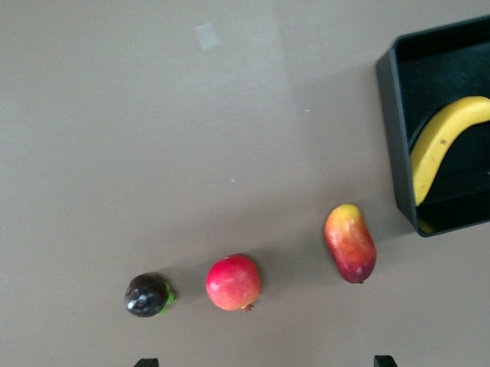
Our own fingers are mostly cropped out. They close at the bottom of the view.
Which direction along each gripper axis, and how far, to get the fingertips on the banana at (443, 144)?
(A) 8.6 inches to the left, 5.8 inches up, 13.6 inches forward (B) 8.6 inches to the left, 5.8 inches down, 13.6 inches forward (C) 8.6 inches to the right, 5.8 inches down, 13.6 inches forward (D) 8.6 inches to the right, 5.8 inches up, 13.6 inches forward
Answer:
D
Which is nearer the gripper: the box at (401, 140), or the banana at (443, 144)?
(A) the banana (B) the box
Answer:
B
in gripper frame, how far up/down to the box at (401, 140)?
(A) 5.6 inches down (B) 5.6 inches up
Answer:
B
